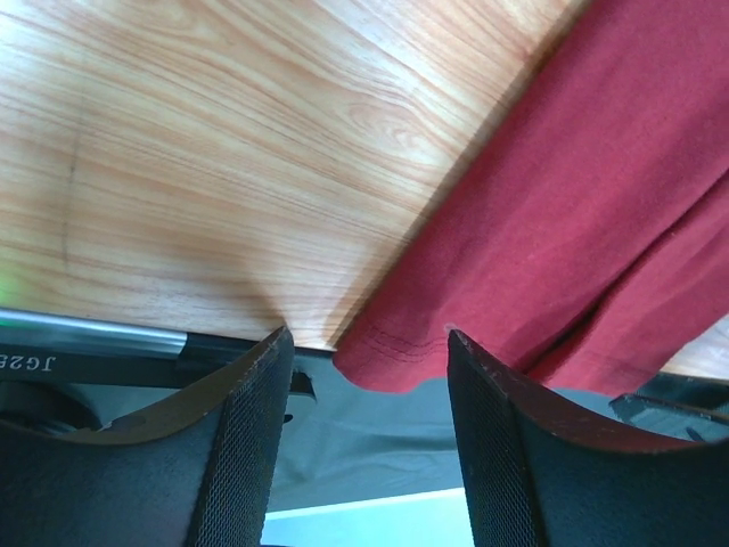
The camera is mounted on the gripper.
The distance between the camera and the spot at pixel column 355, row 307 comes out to 150 mm.
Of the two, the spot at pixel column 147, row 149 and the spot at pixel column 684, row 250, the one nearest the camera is the spot at pixel column 147, row 149.
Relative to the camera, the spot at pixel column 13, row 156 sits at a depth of 83 mm.
